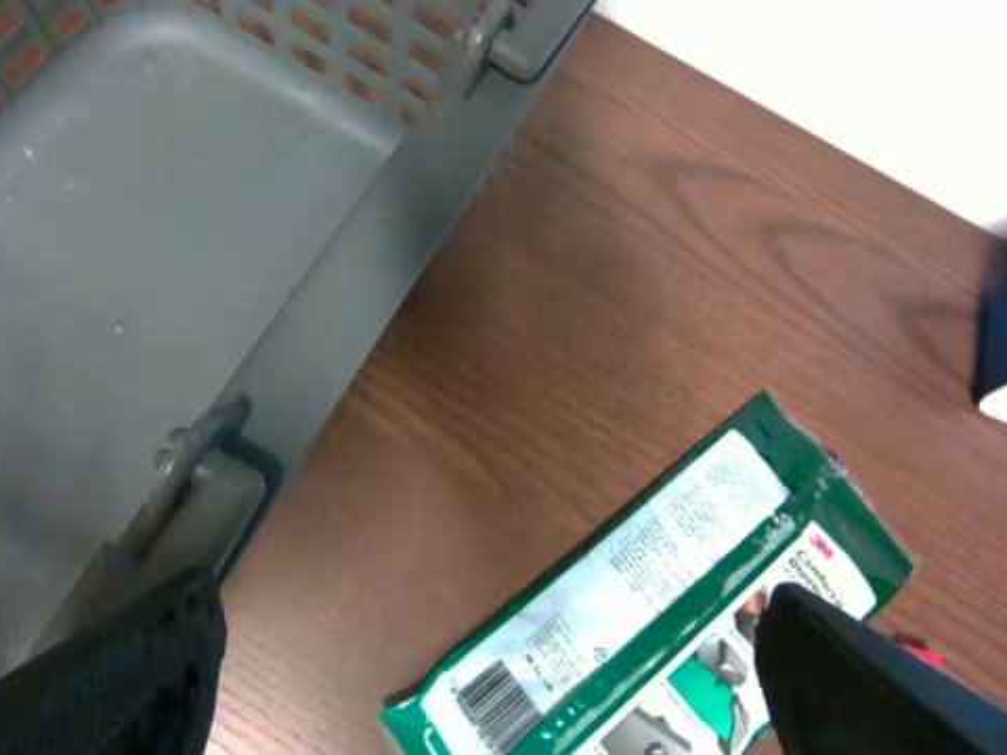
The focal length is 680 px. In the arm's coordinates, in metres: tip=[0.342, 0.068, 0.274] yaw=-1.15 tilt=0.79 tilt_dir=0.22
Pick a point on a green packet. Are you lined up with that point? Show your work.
Green packet: at (605, 670)
Going straight down, the gripper lands at: (372, 604)
Offset right in the image ≈ 0.123 m
Offset up in the image ≈ -0.032 m
Image right, in the arm's axes = (cos(yaw), sin(yaw)) = (cos(-1.15), sin(-1.15)) = (0.408, -0.913)
Image up, in the arm's axes = (-sin(yaw), cos(yaw)) = (0.913, 0.408)
Move = offset right × image right + offset up × image up = 0.123 × (0.408, -0.913) + (-0.032) × (0.913, 0.408) = (0.021, -0.125) m
Goal = tip + move = (0.342, 0.068) + (0.021, -0.125) = (0.363, -0.057) m
Distance to move = √(0.021² + (-0.125)²) = 0.127 m
Lined up (within 0.02 m)? 0.127 ≥ 0.02, so no
